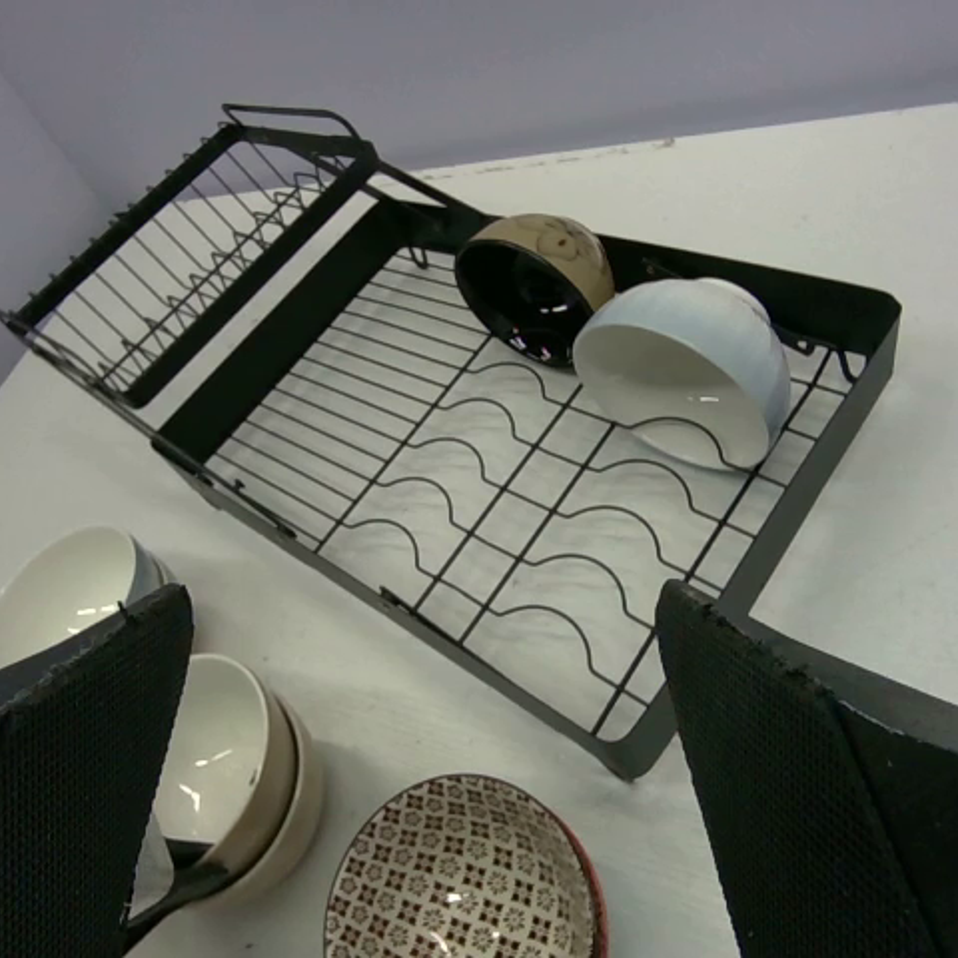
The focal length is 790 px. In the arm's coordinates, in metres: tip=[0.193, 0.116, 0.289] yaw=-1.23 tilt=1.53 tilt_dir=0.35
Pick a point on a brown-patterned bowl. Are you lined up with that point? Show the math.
Brown-patterned bowl: pixel (462, 869)
Going straight down, the gripper lands at: (649, 878)
Gap right in the picture ≈ -0.081 m
Gap up in the picture ≈ 0.005 m
Picture right, in the arm's axes = (cos(yaw), sin(yaw)) = (cos(-1.23), sin(-1.23)) = (0.334, -0.942)
Picture up, in the arm's axes = (-sin(yaw), cos(yaw)) = (0.942, 0.334)
Move = gap right × picture right + gap up × picture up = -0.081 × (0.334, -0.942) + 0.005 × (0.942, 0.334) = (-0.022, 0.078) m
Goal = tip + move = (0.193, 0.116) + (-0.022, 0.078) = (0.171, 0.194) m
Length of the move = √((-0.022)² + 0.078²) = 0.081 m
Lined up (within 0.02 m)? 0.081 ≥ 0.02, so no
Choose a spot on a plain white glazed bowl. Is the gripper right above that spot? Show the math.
Plain white glazed bowl: pixel (679, 354)
Going straight down, the gripper lands at: (649, 878)
Gap right in the picture ≈ 0.068 m
Gap up in the picture ≈ 0.234 m
Picture right, in the arm's axes = (cos(yaw), sin(yaw)) = (cos(-1.23), sin(-1.23)) = (0.334, -0.942)
Picture up, in the arm's axes = (-sin(yaw), cos(yaw)) = (0.942, 0.334)
Move = gap right × picture right + gap up × picture up = 0.068 × (0.334, -0.942) + 0.234 × (0.942, 0.334) = (0.243, 0.014) m
Goal = tip + move = (0.193, 0.116) + (0.243, 0.014) = (0.436, 0.130) m
Length of the move = √(0.243² + 0.014²) = 0.243 m
Lined up (within 0.02 m)? 0.243 ≥ 0.02, so no
